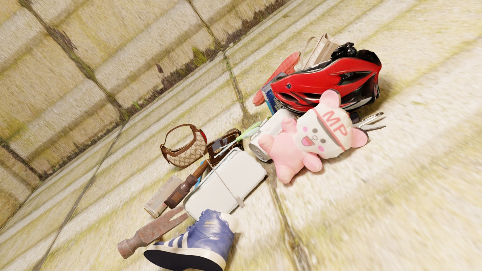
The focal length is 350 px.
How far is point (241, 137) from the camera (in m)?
0.919
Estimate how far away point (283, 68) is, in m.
1.227
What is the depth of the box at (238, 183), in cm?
84.3
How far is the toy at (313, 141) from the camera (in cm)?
75.2
